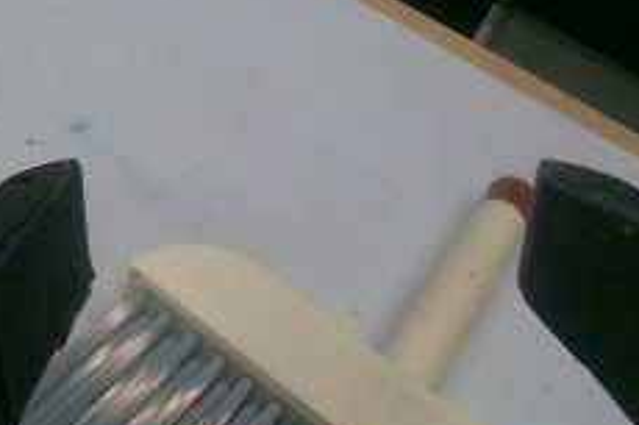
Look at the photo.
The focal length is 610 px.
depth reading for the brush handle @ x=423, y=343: 20.6 centimeters
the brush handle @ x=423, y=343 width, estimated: 2.1 centimeters
